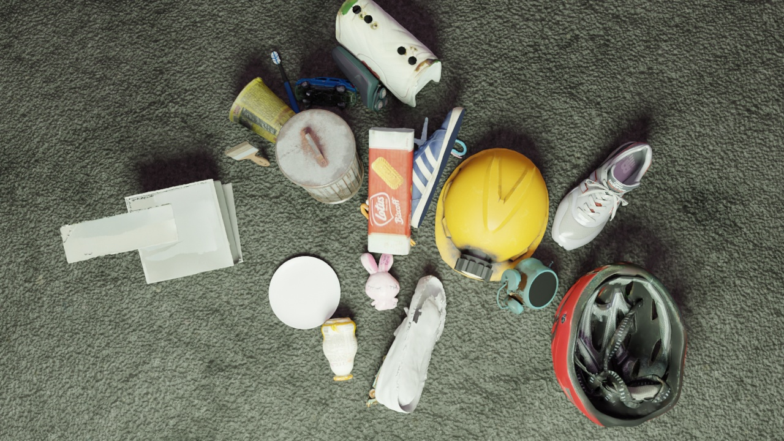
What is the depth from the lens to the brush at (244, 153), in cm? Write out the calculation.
Edge pixels: (224, 152), (269, 162)
Actual size parallel to the image plane ≈ 8.4 cm
Apparent size = √((269 - 224)² + (162 - 152)²) = 46 px
Focal length ≈ 560 px
Distance from the camera = focal length × actual size / apparent size = 560 × 8.4 / 46 = 102.3 cm
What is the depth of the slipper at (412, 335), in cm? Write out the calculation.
Edge pixels: (438, 279), (388, 408)
Actual size parallel to the image plane ≈ 24.2 cm
Apparent size = √((438 - 388)² + (408 - 279)²) = 138 px
Distance from the camera = focal length × actual size / apparent size = 560 × 24.2 / 138 = 98.2 cm
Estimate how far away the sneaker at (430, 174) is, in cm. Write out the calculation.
Edge pixels: (427, 117), (420, 225)
Actual size parallel to the image plane ≈ 19.7 cm
Apparent size = √((427 - 420)² + (225 - 117)²) = 108 px
Distance from the camera = focal length × actual size / apparent size = 560 × 19.7 / 108 = 102.1 cm
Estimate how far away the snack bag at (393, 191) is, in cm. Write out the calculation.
Edge pixels: (390, 128), (387, 253)
Actual size parallel to the image plane ≈ 22.0 cm
Apparent size = √((390 - 387)² + (253 - 128)²) = 125 px
Distance from the camera = focal length × actual size / apparent size = 560 × 22.0 / 125 = 98.6 cm
